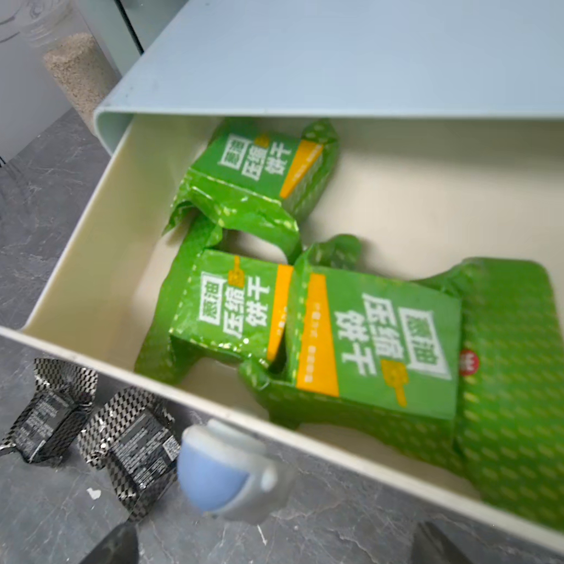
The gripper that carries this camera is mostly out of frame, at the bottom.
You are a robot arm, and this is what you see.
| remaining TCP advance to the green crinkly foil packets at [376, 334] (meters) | 0.020 |
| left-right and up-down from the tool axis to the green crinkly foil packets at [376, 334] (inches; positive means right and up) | [+1.0, +1.7] |
